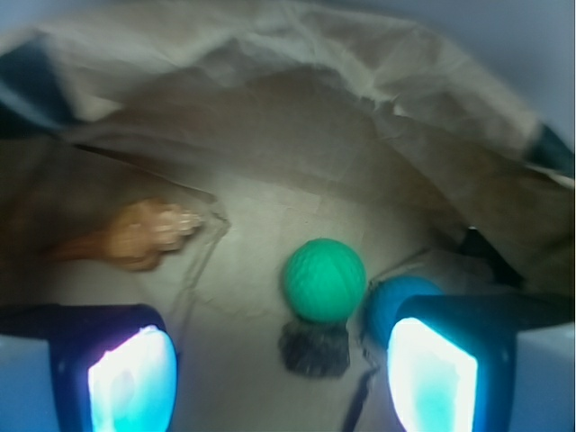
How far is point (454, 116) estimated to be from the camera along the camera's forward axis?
0.091 m

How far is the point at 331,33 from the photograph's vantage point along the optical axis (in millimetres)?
83

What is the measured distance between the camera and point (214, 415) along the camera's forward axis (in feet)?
0.501

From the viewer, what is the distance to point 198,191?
16.1 centimetres

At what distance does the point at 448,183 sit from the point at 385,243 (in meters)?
0.061

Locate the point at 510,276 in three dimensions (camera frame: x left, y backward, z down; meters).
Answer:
(-0.143, -0.169, 0.034)

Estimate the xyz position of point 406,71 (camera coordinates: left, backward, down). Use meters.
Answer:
(-0.041, -0.089, -0.046)

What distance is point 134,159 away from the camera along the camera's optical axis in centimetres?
15.7

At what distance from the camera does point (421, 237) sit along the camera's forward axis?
0.581 ft

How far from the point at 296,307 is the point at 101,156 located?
13.0 centimetres

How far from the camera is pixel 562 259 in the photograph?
0.346 feet

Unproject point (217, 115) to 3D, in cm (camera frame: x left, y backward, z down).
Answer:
(2.7, -14.1, -5.0)

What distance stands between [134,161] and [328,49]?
0.118 meters

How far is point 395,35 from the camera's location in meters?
0.084

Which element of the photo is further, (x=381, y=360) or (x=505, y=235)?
(x=381, y=360)

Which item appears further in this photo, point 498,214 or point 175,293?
point 175,293

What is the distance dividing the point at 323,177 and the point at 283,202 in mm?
26

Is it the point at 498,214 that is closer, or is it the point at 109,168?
the point at 498,214

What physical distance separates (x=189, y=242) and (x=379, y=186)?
0.111 metres

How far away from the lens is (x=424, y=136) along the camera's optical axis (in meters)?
0.106

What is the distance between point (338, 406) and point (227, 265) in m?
0.101
